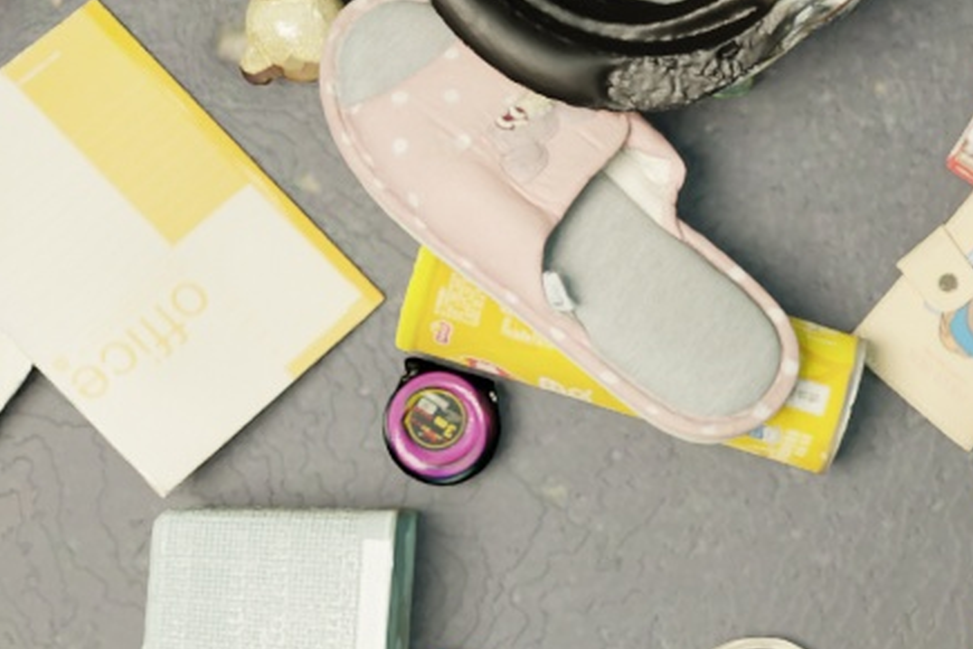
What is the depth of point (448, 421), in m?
0.96
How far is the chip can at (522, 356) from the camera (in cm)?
97.0
